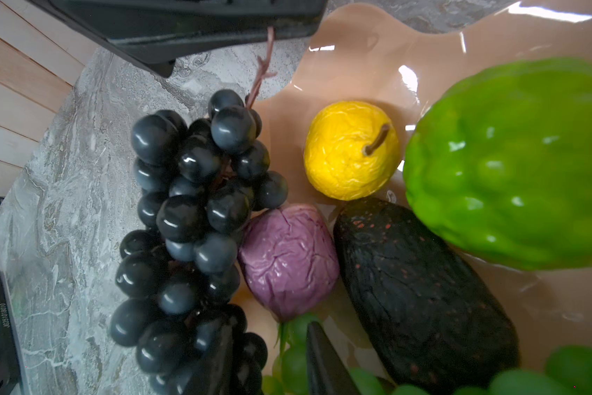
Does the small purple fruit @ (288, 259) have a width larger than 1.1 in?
Yes
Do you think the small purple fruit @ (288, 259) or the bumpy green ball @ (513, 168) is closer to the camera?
The bumpy green ball is nearer.
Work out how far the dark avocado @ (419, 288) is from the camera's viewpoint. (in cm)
9.2 cm, roughly.
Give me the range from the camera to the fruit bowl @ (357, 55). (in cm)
The fruit bowl @ (357, 55) sits about 13.5 cm away.
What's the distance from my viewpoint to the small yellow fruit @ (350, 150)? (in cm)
The camera is 10.8 cm from the small yellow fruit @ (350, 150).
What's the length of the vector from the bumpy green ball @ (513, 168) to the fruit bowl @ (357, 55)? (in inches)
4.0 in or so.
